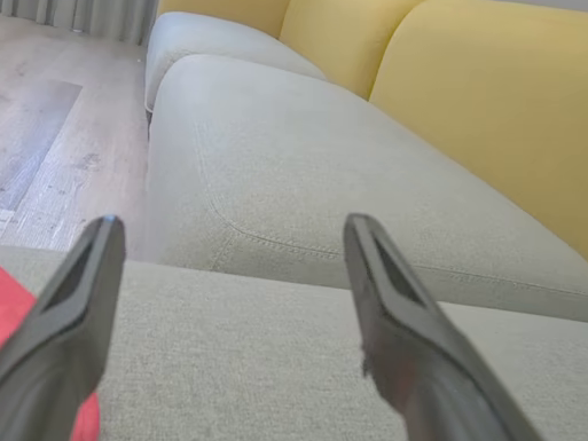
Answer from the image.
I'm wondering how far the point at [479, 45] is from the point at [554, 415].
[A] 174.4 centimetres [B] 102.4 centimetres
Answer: [B]
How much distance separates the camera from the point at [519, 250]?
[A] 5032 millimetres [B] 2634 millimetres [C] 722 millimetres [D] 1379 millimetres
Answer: [C]
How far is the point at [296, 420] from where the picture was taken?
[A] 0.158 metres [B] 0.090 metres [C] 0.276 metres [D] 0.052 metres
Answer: [C]
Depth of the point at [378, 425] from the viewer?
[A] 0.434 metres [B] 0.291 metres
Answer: [B]
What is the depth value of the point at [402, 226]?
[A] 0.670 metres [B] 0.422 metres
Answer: [A]
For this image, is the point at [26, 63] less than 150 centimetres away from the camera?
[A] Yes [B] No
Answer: [B]
